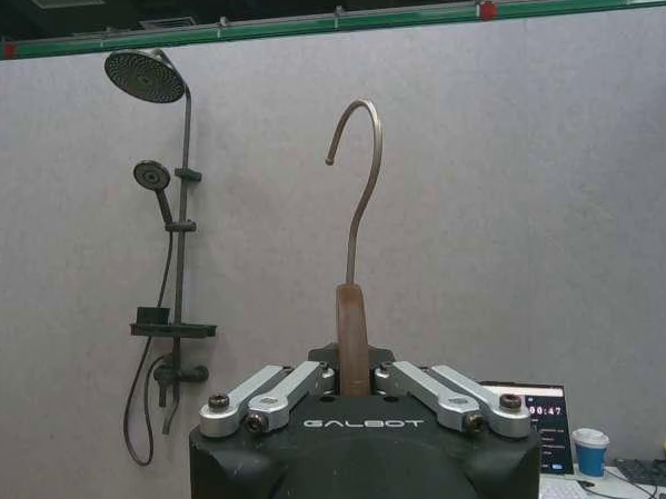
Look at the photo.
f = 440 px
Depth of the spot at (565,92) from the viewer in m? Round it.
approx. 1.5 m
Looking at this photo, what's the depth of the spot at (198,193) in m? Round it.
approx. 1.6 m
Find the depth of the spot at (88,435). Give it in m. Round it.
approx. 1.6 m
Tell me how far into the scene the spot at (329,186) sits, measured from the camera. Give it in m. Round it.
approx. 1.6 m
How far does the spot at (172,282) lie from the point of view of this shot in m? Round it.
approx. 1.6 m
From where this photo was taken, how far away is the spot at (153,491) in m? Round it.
approx. 1.6 m
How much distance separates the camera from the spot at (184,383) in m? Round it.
approx. 1.6 m
